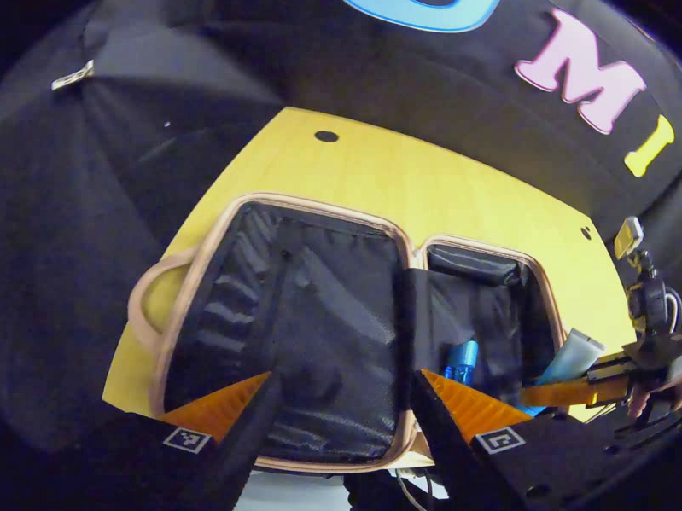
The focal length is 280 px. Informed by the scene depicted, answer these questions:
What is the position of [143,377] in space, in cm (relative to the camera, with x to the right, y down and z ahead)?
(-23.0, 15.9, 22.7)

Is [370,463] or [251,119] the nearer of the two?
[370,463]

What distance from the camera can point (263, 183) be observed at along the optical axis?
18.59 inches

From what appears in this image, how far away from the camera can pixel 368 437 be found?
0.21 metres

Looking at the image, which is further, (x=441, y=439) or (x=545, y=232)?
(x=545, y=232)

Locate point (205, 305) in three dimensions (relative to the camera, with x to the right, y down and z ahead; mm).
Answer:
(-137, 57, 251)

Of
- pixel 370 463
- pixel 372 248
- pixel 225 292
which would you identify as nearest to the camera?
pixel 370 463

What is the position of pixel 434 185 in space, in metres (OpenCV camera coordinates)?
(0.207, -0.179, 0.579)

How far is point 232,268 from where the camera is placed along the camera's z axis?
0.29 meters

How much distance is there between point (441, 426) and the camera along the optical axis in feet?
0.28

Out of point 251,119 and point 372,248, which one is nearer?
point 372,248

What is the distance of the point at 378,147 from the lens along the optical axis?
2.053 ft

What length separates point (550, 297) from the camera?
330 mm

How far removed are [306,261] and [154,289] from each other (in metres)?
0.21

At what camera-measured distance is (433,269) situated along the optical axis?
0.40 m

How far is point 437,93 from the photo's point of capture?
1.636ft

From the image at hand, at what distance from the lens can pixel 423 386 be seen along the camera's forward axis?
117mm

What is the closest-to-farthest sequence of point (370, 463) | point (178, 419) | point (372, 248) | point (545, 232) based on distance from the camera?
1. point (178, 419)
2. point (370, 463)
3. point (372, 248)
4. point (545, 232)

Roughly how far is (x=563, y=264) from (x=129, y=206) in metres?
1.08

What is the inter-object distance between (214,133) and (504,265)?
0.74m

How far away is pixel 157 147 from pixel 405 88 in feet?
1.96

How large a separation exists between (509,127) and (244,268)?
0.69m

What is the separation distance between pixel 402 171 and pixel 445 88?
25.6cm
